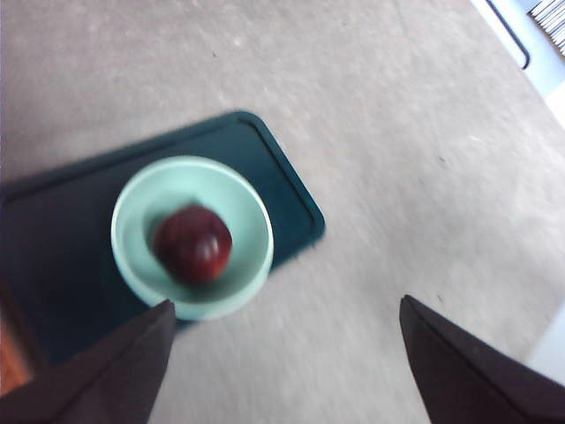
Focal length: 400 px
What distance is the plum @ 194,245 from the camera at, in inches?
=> Looks like 11.8 in.
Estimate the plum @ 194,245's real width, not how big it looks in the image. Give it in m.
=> Probably around 0.062 m.
